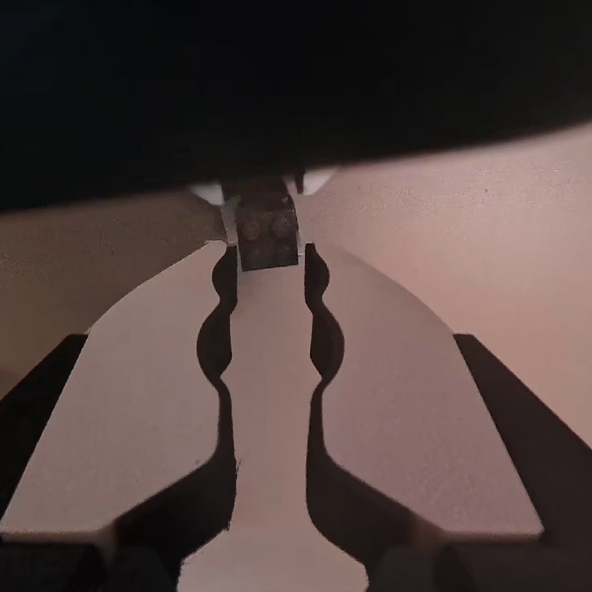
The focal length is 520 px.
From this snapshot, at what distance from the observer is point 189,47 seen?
0.10 meters

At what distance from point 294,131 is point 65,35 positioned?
0.253 feet

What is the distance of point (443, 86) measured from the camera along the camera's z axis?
0.11 m

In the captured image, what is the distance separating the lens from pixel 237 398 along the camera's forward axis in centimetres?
21.3

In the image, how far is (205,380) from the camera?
0.276ft

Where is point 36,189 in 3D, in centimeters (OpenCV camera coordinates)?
(-2.9, -1.2, 5.6)

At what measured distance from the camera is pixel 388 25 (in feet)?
0.31

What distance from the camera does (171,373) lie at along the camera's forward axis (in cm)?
8.5

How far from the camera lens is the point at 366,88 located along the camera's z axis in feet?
0.36

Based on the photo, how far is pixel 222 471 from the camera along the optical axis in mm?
72

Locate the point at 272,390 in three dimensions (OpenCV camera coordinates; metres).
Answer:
(-0.010, 0.038, 0.212)

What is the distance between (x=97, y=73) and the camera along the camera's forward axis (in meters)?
0.11

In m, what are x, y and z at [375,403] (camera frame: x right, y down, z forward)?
(0.012, 0.017, 0.082)
